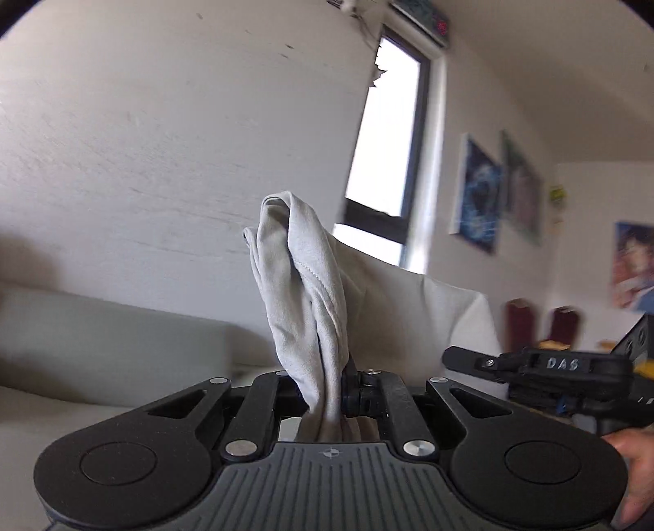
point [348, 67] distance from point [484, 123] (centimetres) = 111.9
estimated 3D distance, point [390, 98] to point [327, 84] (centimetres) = 44.6
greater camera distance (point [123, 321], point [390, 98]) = point [390, 98]
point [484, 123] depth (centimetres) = 161.5
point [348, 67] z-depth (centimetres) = 105.1
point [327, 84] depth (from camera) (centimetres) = 101.4
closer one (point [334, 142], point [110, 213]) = point [110, 213]
